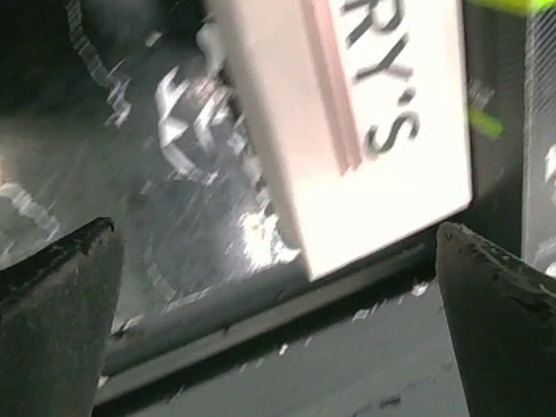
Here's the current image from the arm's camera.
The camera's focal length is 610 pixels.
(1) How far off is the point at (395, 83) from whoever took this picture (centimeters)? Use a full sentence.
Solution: In camera coordinates, the point at (395, 83) has a depth of 15.6 centimeters.
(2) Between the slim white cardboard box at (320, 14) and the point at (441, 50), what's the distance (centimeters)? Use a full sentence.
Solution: The real-world distance between the slim white cardboard box at (320, 14) and the point at (441, 50) is approximately 3.6 centimeters.
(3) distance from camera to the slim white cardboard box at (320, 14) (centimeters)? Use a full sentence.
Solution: The slim white cardboard box at (320, 14) has a depth from the camera of 13.9 centimeters.
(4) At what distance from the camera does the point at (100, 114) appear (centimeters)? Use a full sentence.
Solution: The z-distance from the camera to the point at (100, 114) is 16.9 centimeters.
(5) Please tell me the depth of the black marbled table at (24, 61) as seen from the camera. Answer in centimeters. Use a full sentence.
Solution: Seen from the camera, the black marbled table at (24, 61) lies at a depth of 15.4 centimeters.
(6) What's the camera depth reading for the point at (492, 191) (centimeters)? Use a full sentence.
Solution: The point at (492, 191) appears at a camera distance of 17.9 centimeters.
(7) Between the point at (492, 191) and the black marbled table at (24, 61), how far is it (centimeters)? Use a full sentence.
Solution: The distance of the black marbled table at (24, 61) from the point at (492, 191) is about 13.5 centimeters.
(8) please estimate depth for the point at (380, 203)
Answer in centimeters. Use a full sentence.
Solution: The point at (380, 203) is at a depth of 17.8 centimeters.
